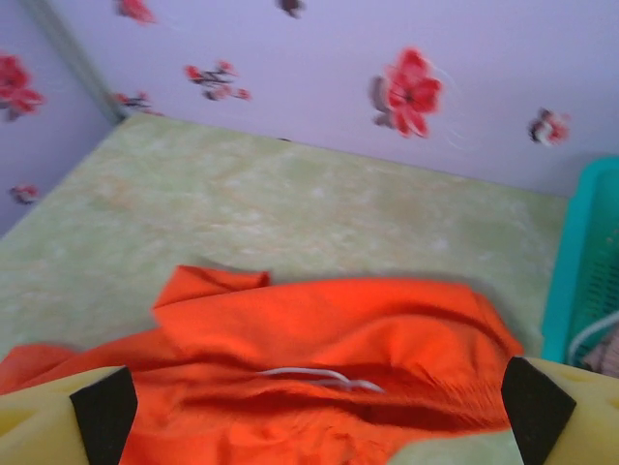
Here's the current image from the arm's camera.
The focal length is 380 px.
**Question:** Up or down in the image: which way must the teal basket at [592, 270] move to reach the white drawstring at [340, 380]?
1: down 2: up
**Answer:** 1

**Question:** Relative to the teal basket at [592, 270], which way is the white drawstring at [340, 380] in the photo: right or left?
1: left 2: right
**Answer:** 1

**Question:** Would the fingertips overshoot the teal basket at [592, 270] if the gripper advanced 5 inches?
1: No 2: Yes
**Answer:** 1

